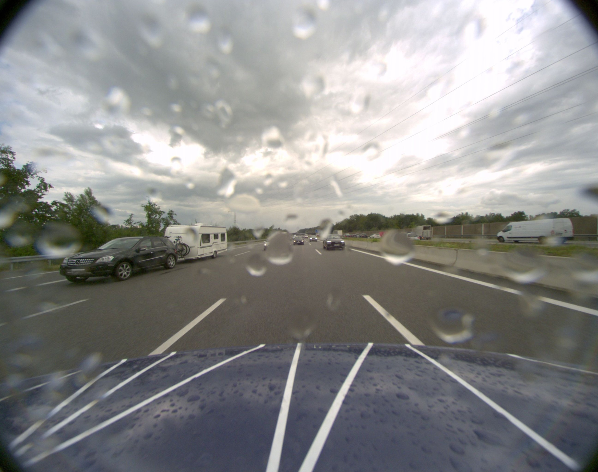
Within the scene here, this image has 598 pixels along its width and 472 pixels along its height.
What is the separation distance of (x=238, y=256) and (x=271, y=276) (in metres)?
9.85

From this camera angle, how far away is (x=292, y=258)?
14.9m

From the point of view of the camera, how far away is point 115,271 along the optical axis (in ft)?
25.5

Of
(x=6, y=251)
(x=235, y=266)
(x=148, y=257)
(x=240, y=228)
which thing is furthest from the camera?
(x=240, y=228)

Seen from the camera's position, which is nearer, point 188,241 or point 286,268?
point 286,268

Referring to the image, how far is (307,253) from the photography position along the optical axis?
18592 mm

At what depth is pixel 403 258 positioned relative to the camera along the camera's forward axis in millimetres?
13053

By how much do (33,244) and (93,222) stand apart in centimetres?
393

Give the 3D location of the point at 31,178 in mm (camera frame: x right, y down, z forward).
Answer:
(-28488, -6329, 22288)

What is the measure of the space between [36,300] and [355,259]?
13.6 metres

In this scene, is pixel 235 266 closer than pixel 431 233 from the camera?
Yes

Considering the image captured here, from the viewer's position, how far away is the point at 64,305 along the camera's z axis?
5.68m

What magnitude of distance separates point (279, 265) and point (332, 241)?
42.2ft

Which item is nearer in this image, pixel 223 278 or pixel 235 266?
pixel 223 278

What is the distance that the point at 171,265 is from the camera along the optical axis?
36.1ft

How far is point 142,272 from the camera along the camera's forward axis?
9072mm

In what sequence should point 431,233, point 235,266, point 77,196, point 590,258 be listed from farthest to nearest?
point 431,233 → point 77,196 → point 235,266 → point 590,258

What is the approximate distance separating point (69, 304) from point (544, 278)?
1278 cm

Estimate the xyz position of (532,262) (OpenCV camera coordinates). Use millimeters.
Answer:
(6528, 677, 5903)

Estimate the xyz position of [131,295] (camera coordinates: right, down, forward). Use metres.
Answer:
(-5.18, 1.74, 6.45)

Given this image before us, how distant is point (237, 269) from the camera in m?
10.9

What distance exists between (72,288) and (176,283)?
366cm

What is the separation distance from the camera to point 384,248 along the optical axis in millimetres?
16601
